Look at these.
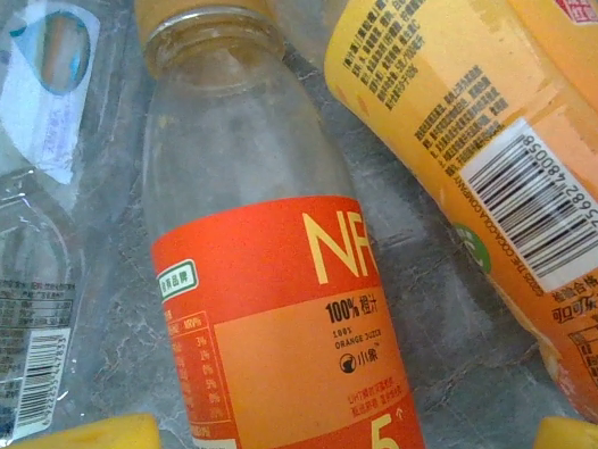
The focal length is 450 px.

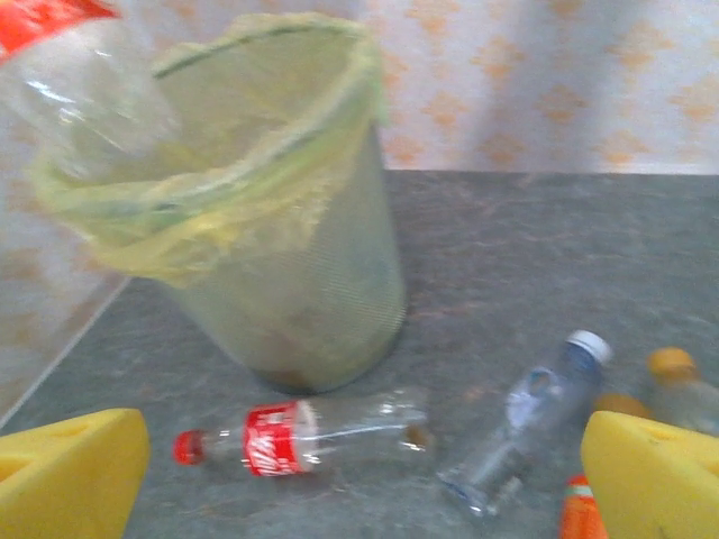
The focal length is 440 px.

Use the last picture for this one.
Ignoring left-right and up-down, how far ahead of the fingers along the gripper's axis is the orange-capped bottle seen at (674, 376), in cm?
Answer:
19.7 cm
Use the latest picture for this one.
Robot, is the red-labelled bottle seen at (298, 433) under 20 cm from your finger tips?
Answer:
No
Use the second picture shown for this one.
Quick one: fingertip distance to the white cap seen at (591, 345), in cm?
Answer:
34.0 cm
